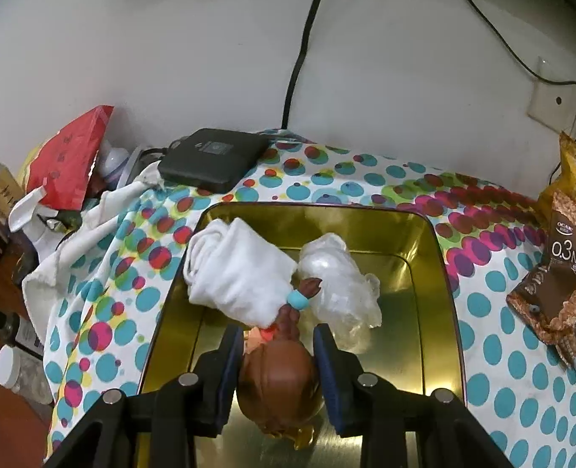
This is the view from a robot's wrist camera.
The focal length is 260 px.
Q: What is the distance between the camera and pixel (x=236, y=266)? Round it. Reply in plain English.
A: In this image, the depth of pixel (x=236, y=266) is roughly 0.13 m.
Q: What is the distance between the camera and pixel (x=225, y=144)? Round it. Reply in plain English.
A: In this image, the depth of pixel (x=225, y=144) is roughly 0.30 m.
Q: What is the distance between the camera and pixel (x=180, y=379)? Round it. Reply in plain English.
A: In this image, the depth of pixel (x=180, y=379) is roughly 0.07 m.
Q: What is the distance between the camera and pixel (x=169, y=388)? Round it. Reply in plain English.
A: In this image, the depth of pixel (x=169, y=388) is roughly 0.06 m.
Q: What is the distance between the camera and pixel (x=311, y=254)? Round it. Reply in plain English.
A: In this image, the depth of pixel (x=311, y=254) is roughly 0.15 m.
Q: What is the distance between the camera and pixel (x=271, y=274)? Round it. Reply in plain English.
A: In this image, the depth of pixel (x=271, y=274) is roughly 0.14 m.
